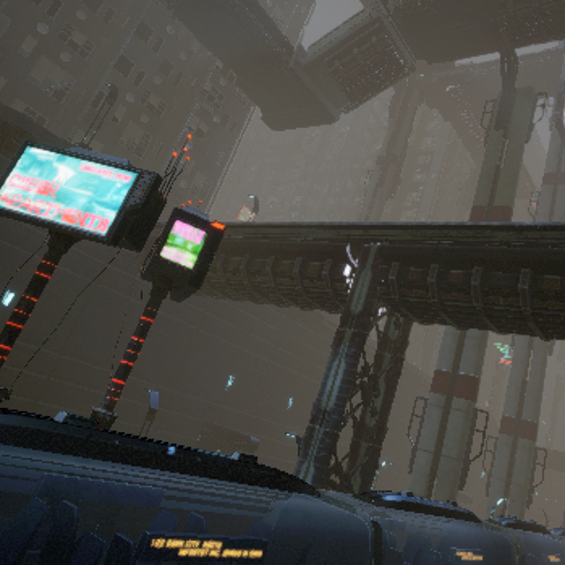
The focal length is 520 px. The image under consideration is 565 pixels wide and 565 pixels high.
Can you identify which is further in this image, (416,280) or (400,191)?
(400,191)

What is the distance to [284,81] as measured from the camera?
111ft

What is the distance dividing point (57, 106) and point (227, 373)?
19379mm

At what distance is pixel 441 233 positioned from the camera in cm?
1470

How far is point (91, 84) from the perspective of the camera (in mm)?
33317

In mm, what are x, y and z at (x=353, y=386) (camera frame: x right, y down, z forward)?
(2457, 3345, 17240)

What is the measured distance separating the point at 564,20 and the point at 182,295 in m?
23.6

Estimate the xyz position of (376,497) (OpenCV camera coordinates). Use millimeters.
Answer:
(1995, 4338, 10814)

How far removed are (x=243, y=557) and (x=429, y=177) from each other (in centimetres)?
6654

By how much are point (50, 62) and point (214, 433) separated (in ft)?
78.8

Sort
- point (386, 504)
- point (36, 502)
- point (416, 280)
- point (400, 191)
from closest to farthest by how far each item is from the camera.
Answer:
point (36, 502) → point (386, 504) → point (416, 280) → point (400, 191)

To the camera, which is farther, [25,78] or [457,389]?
[25,78]

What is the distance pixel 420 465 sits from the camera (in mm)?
23092

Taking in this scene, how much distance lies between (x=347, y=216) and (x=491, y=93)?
1198 inches

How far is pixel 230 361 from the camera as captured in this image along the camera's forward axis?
30.2 meters

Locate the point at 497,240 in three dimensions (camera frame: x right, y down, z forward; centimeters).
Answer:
(612, -119, 1381)

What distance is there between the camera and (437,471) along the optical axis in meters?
22.5

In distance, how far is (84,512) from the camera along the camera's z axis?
2503 cm

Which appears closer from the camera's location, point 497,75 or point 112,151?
point 112,151

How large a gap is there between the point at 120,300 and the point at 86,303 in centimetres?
140

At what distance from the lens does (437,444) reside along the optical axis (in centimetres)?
2278

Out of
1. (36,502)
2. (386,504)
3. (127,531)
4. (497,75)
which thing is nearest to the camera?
(36,502)

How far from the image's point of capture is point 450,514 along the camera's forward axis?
1321cm
